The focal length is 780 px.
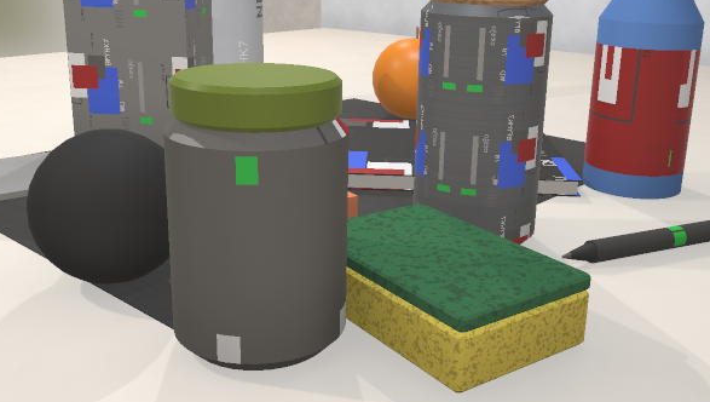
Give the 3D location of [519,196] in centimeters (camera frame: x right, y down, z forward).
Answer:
(8.2, -0.2, 38.5)

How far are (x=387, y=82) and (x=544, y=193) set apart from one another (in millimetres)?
228

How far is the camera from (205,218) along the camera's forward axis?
0.862 ft

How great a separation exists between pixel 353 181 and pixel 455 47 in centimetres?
15.5

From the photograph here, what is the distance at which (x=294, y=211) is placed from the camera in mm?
263

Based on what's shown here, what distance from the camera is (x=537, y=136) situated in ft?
1.258

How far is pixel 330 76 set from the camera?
0.902 feet

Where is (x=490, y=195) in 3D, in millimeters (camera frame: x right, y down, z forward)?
(67, -3, 379)

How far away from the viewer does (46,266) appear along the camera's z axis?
1.222ft

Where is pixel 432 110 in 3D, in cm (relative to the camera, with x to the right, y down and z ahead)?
(3.8, -4.4, 38.0)

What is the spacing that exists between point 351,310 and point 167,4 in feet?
1.079

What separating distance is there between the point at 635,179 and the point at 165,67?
33.7 cm

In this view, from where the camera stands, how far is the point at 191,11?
56.8 centimetres

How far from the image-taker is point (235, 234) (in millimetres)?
261

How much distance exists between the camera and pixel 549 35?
37.3cm

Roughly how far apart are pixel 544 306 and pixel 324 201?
0.090 meters

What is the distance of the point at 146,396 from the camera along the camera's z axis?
0.268 m
